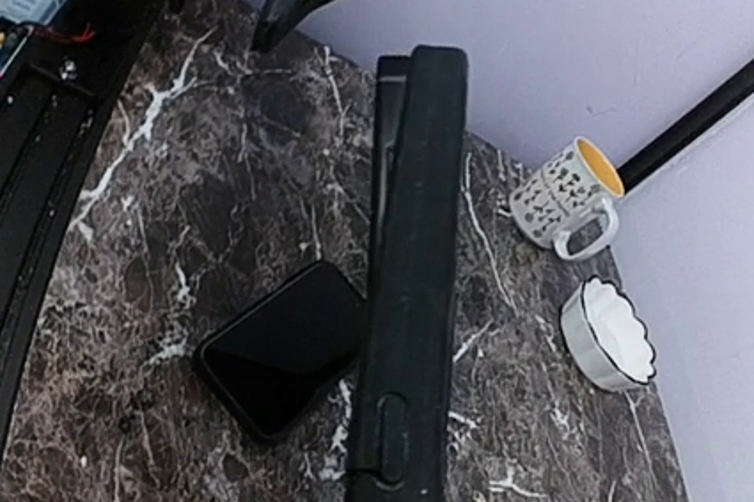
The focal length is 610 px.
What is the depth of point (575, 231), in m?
0.707
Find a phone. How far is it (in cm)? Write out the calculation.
Position in the image: (277, 357)
Opposite edges: (254, 304), (325, 390)
Apparent size = √((325 - 254)² + (390 - 304)²) = 112 px
Physical size ≈ 7.4 cm
Distance from the camera = focal length · physical size / apparent size = 610 · 7.4 / 112 = 40.3 cm
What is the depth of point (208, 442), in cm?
32.3
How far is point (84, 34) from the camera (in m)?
0.418
